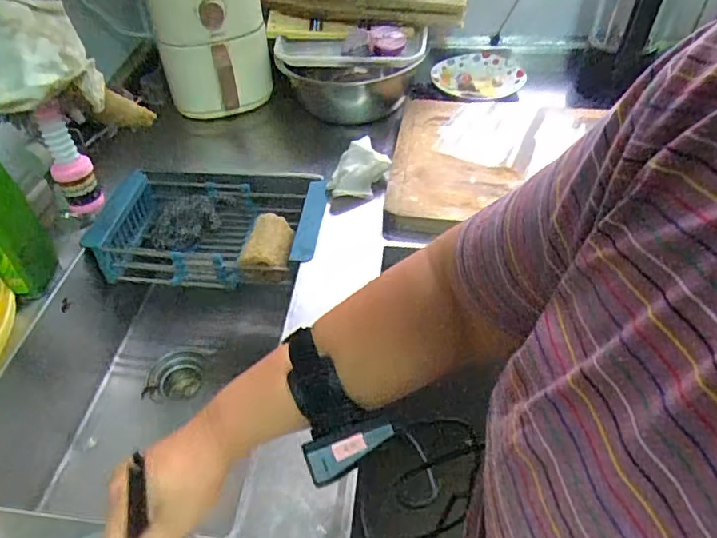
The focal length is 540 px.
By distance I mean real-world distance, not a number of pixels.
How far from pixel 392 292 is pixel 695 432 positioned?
0.245 m

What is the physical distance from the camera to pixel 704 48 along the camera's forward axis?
0.700ft

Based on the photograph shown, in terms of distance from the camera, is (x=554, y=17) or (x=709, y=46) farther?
(x=554, y=17)

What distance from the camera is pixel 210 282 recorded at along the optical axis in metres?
0.901

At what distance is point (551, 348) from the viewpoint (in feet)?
0.826

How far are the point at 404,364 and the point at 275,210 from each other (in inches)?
26.69

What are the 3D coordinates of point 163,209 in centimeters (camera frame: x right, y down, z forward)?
(-36.2, -10.9, 97.5)

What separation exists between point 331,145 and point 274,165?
0.130 meters

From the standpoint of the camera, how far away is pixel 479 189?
879mm

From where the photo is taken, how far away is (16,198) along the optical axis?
0.715 metres

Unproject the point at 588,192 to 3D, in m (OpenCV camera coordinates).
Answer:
(0.107, -0.036, 0.256)

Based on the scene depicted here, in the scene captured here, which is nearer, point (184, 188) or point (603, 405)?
point (603, 405)

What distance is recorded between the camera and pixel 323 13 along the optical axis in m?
1.114

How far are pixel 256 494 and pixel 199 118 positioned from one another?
2.707 ft

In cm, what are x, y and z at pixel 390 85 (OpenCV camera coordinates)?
(6.0, -35.6, 104.5)

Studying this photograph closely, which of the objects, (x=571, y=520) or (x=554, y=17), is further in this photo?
(x=554, y=17)

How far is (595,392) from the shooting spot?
0.210 meters

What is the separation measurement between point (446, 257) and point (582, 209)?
0.146 m

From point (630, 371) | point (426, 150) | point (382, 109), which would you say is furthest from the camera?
point (382, 109)

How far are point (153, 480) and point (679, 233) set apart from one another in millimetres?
337

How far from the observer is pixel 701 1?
1.011m

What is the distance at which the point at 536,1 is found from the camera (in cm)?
115.3

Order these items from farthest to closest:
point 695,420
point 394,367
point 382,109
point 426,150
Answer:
1. point 382,109
2. point 426,150
3. point 394,367
4. point 695,420
